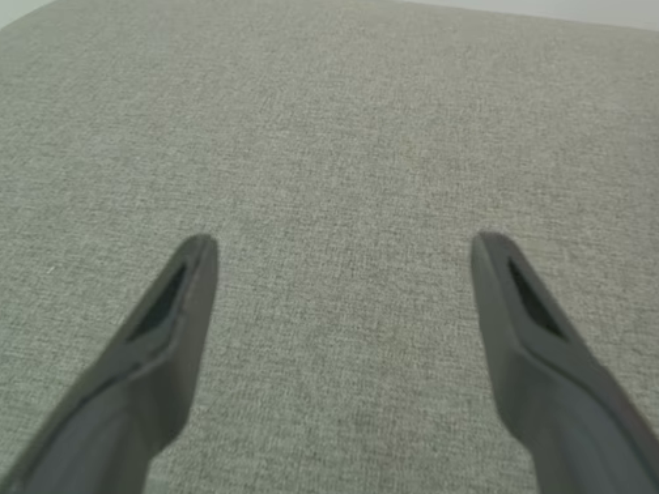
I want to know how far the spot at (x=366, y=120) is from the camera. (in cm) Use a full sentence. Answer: Looking through the camera, the spot at (x=366, y=120) is about 28.9 cm away.
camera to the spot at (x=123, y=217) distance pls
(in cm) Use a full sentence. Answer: Along the camera's viewing axis, the spot at (x=123, y=217) is 24.3 cm out.
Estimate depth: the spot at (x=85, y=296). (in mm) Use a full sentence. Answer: The spot at (x=85, y=296) lies at roughly 216 mm from the camera.
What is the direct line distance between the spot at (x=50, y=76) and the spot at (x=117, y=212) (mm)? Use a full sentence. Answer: A string stretched from the spot at (x=50, y=76) to the spot at (x=117, y=212) would measure 135 mm.
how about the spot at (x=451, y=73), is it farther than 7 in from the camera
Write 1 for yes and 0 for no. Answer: 1
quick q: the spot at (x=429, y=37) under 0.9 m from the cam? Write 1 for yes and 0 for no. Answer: 1
